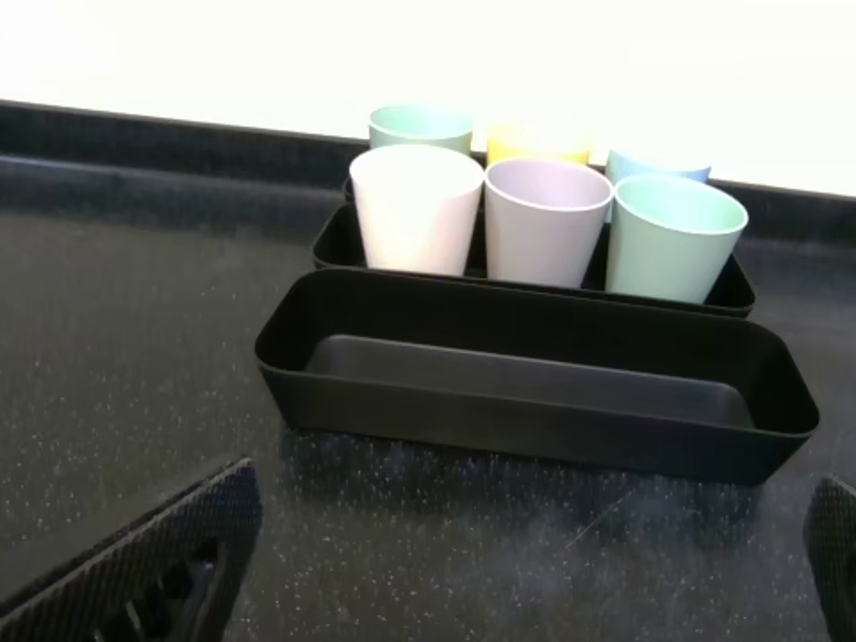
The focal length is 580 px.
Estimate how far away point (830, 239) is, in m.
0.568
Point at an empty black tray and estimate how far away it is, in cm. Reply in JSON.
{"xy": [534, 378], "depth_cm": 35.4}
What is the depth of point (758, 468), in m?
0.298
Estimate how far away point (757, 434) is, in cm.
27.6
